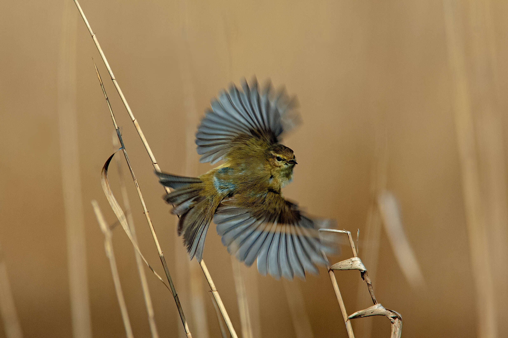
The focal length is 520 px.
**Please report the distance between the lens and the curled dried reed leaf at (121, 213).
[A] 38.5 cm
[B] 25.0 cm**
A

